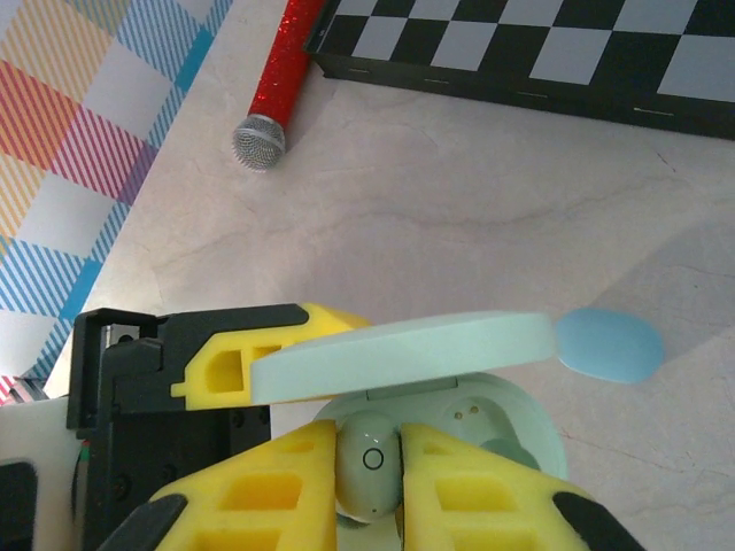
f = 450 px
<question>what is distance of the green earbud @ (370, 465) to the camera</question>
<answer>86 mm</answer>
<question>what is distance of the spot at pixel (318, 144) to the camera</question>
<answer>440 mm</answer>
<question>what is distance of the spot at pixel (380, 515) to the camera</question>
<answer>86 mm</answer>
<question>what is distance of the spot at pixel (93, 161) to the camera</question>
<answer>557 mm</answer>
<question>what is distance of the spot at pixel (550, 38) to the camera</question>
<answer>312 mm</answer>
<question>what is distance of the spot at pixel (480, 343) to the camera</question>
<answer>69 mm</answer>
